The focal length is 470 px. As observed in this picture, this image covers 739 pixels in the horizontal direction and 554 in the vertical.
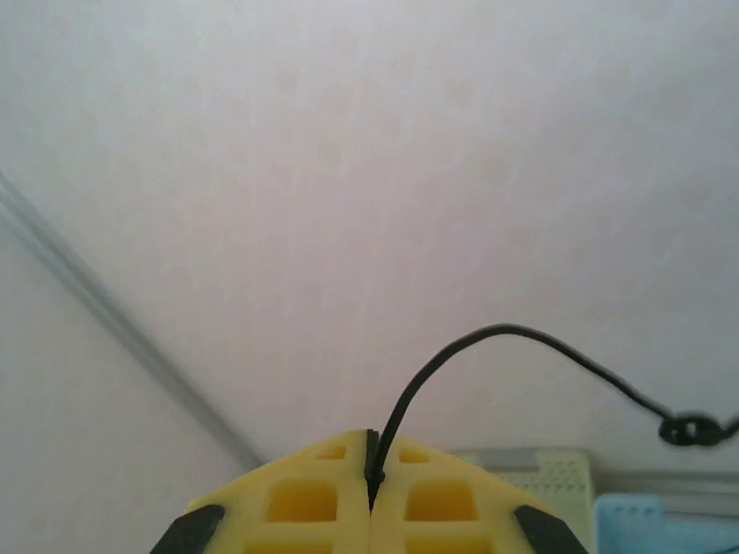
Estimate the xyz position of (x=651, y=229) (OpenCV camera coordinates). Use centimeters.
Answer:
(22.6, -3.8, 36.9)

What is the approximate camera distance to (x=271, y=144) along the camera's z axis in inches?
17.38

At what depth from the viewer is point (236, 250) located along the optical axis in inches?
22.01

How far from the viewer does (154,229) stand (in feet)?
1.951

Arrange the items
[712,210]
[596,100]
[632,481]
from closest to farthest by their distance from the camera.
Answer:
1. [596,100]
2. [712,210]
3. [632,481]

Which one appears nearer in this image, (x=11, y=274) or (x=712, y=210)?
(x=712, y=210)

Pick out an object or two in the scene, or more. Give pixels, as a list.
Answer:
- black cable [464,342]

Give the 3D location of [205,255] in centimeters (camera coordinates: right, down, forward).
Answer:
(-21.0, -2.8, 59.0)

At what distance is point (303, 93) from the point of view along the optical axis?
15.57 inches

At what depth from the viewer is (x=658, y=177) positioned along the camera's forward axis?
0.344 metres

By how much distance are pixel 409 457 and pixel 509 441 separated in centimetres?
59.8

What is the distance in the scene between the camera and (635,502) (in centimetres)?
49.1

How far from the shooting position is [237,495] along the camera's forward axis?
0.067 meters

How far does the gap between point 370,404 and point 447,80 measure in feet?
1.539

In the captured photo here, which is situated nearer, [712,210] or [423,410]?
[712,210]

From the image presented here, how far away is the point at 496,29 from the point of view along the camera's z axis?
318 millimetres

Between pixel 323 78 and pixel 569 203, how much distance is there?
0.226 metres

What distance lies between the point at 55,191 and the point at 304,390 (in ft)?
1.469
